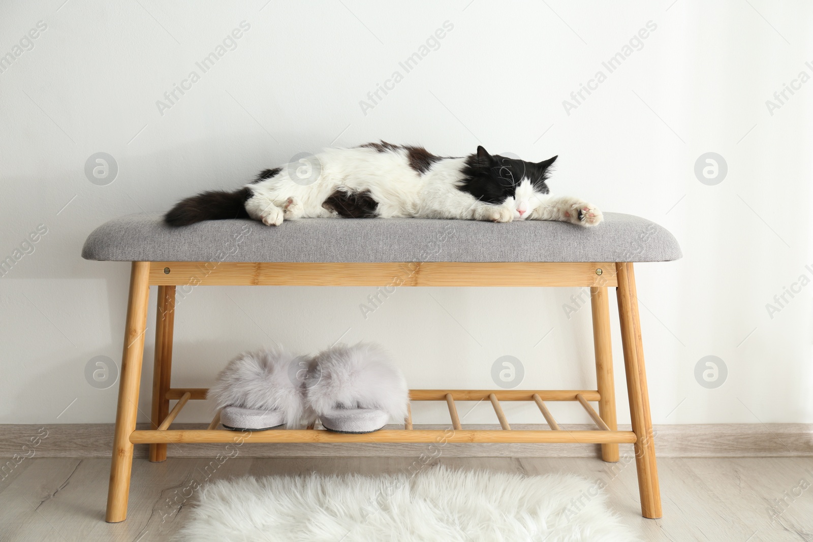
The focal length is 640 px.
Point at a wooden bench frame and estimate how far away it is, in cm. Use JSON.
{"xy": [386, 436], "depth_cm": 102.7}
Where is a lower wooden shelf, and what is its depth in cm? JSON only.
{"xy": [398, 433], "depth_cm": 102.3}
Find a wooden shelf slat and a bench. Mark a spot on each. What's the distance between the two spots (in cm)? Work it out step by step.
Wooden shelf slat: at (378, 437), depth ≈ 102.8 cm
Bench: at (387, 265), depth ≈ 102.9 cm
Gap across the image ≈ 27.6 cm
Depth gap = 102.9 − 102.8 = 0.1 cm
Straight-line distance = √(gap across the image² + depth gap²) = √(27.6² + 0.1²) = 27.6 cm
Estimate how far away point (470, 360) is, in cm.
134.1
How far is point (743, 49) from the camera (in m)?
1.280
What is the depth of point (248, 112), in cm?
126.7
